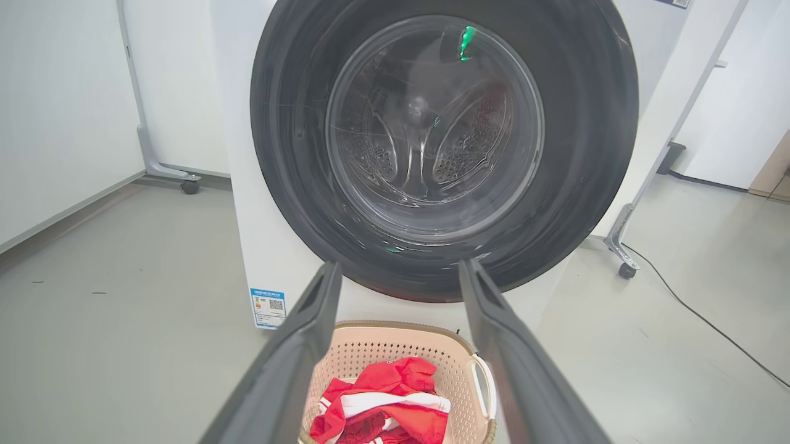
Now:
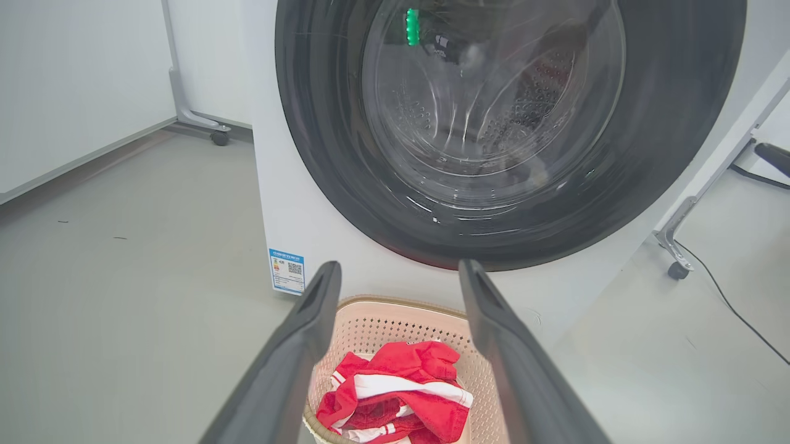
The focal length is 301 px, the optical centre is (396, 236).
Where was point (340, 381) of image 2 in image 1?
[327, 405]
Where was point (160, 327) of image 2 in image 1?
[146, 375]
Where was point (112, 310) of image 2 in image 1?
[97, 364]
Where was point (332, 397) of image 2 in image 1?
[321, 420]
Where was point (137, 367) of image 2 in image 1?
[127, 417]
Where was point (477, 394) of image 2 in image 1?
[455, 400]
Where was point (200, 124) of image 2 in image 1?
[169, 175]
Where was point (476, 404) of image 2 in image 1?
[454, 409]
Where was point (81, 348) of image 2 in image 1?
[70, 404]
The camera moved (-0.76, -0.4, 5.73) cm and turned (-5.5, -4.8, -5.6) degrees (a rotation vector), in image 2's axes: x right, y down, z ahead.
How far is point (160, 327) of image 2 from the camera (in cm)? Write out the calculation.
Same point in image 1: (146, 375)
Lens distortion: too large to triangulate
Depth ≈ 46.1 cm
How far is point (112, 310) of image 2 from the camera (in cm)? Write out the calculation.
Same point in image 1: (97, 364)
Lens distortion: too large to triangulate
Depth ≈ 45.0 cm
